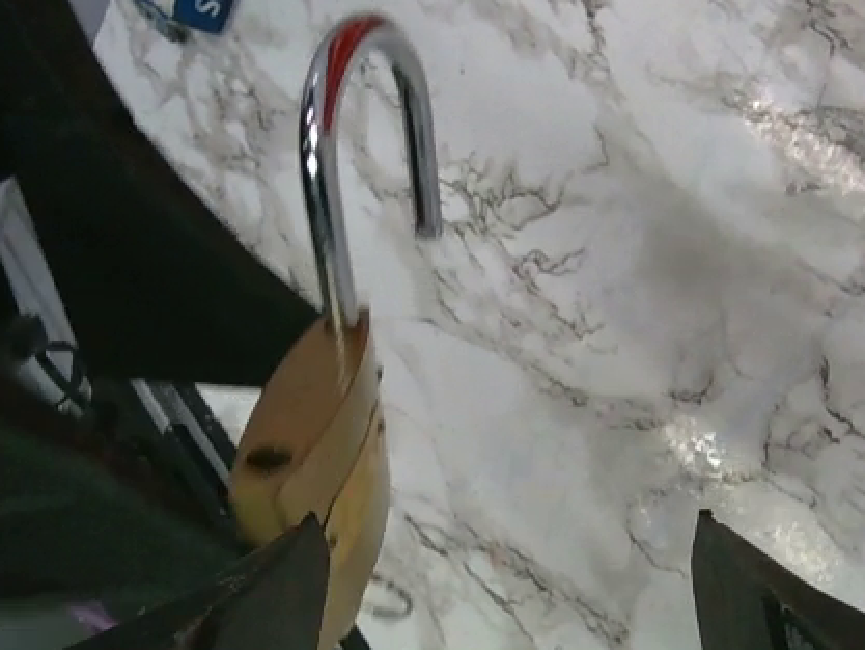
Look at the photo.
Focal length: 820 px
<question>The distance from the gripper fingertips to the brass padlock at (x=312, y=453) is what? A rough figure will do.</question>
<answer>roughly 4 centimetres</answer>
